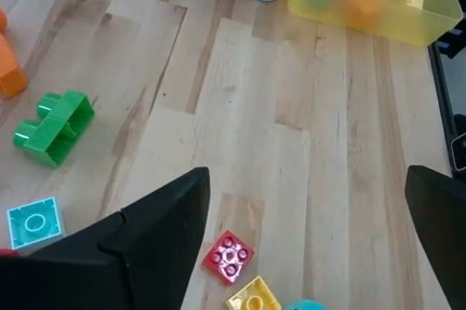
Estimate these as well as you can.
### which way would the small blue square plastic block at pixel <35, 225> have to go, left or right, to be in the middle of the frame horizontally?
right

### width of the red block at pixel <229, 255> more than 7 cm?
no

### If the small blue square plastic block at pixel <35, 225> were picked up and set down at the red block at pixel <229, 255>, which way would it have moved across the image: left or right?
right

